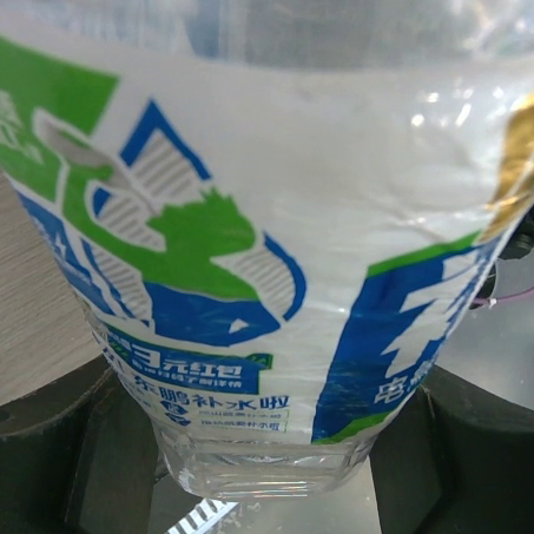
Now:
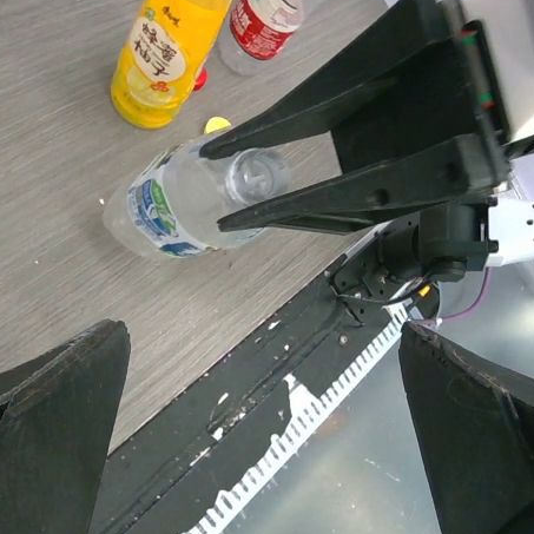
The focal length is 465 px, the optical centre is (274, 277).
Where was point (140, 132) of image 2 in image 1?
hidden
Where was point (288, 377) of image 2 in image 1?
hidden
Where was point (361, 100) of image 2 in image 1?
moved
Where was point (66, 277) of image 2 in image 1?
hidden
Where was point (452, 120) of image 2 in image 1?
moved
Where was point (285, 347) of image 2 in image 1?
hidden
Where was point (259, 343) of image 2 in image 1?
hidden
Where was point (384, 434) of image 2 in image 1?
hidden
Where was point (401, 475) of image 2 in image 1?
hidden
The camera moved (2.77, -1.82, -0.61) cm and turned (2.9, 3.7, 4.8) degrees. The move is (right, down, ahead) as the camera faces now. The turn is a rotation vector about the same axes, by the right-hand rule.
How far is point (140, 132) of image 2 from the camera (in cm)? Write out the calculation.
Match in image 1: hidden, so can't triangulate
Depth ≈ 46.1 cm
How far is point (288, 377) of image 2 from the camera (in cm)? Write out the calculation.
Match in image 1: hidden, so can't triangulate
Depth ≈ 49.6 cm
